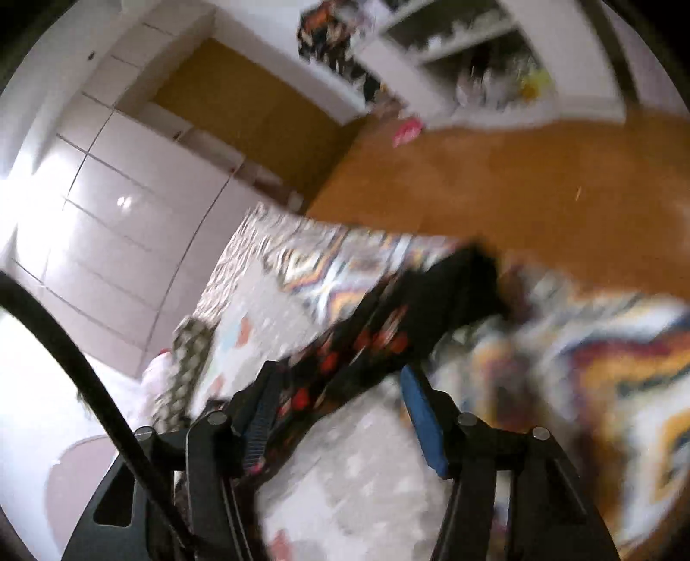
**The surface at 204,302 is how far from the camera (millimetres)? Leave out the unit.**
1164

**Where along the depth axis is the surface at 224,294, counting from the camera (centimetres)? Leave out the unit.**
87.1

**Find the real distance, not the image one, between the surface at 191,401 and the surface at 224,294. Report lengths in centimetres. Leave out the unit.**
39.0

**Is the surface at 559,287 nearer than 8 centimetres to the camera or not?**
no

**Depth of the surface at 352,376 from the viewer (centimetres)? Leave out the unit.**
19.5

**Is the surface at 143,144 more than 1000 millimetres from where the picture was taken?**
yes

